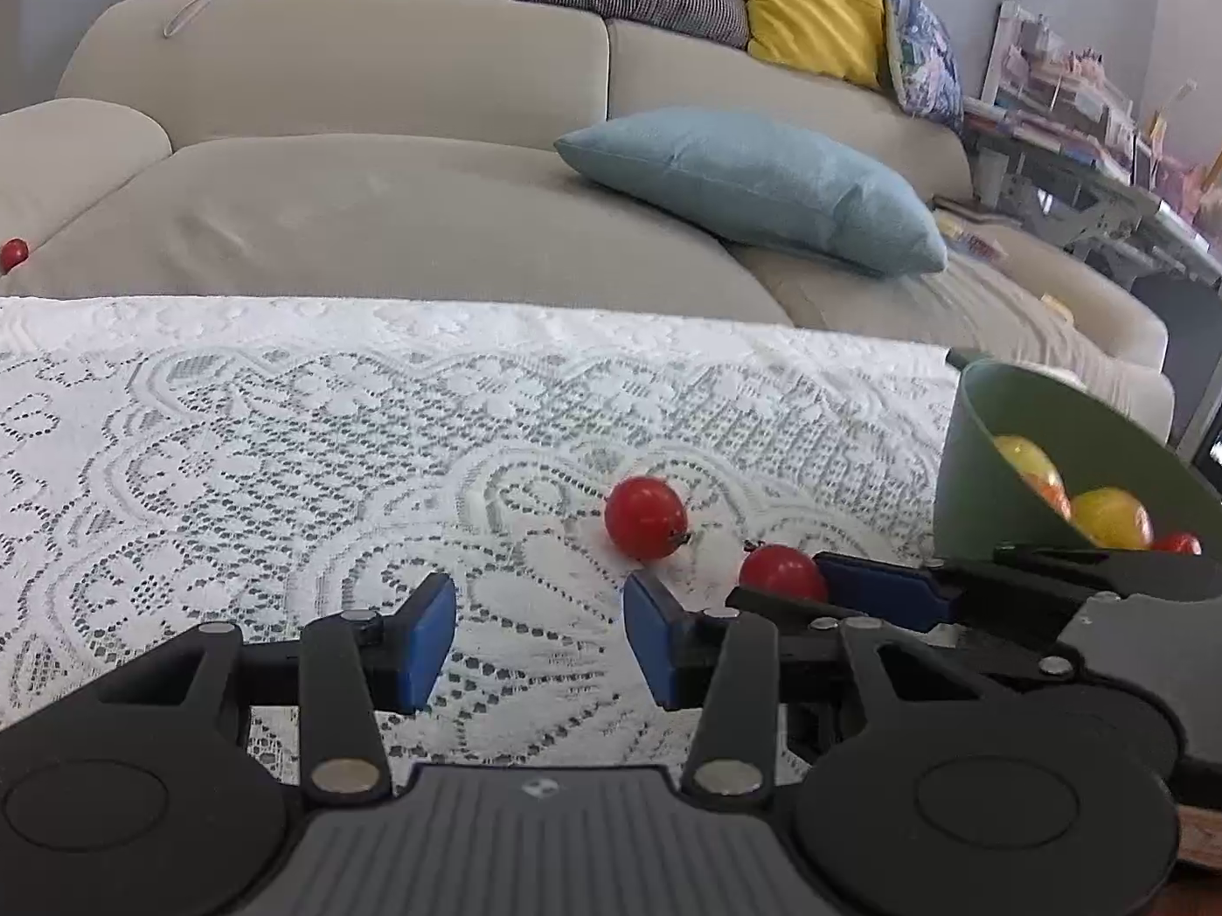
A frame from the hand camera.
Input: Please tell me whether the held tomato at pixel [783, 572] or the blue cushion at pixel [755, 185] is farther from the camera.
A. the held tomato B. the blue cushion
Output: B. the blue cushion
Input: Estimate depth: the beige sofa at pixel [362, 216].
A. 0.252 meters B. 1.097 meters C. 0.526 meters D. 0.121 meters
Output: C. 0.526 meters
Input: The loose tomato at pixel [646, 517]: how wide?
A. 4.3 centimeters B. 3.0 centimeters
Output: B. 3.0 centimeters
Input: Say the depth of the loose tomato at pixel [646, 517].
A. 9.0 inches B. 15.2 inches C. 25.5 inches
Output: A. 9.0 inches
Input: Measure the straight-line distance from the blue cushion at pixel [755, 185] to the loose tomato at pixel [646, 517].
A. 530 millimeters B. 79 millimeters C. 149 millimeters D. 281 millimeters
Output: A. 530 millimeters
